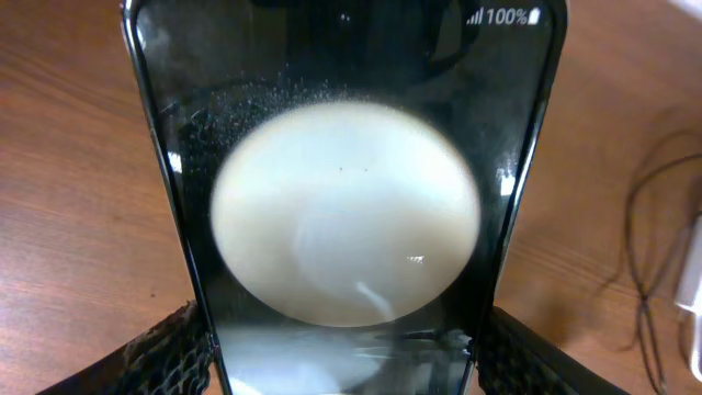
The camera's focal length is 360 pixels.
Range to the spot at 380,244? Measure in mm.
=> About 80 mm.
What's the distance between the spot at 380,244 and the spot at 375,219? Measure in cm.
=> About 0.6 cm.
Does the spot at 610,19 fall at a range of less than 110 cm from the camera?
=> Yes.
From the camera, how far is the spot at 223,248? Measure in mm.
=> About 79 mm.
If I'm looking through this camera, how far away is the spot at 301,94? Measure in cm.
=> About 6.6 cm.
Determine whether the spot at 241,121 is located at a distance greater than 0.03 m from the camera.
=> Yes.
